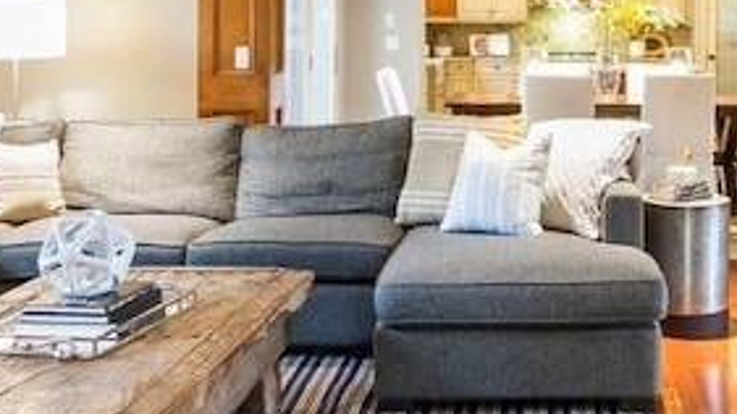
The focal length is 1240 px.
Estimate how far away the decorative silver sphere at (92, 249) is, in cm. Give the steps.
Endpoints: (38, 254), (135, 254)
Physical size ~ 23.6 cm
Size in the image = 135 - 38 = 97 px
Distance from the camera = focal length * physical size / size in the image = 1240 * 23.6 / 97 = 301.7 cm
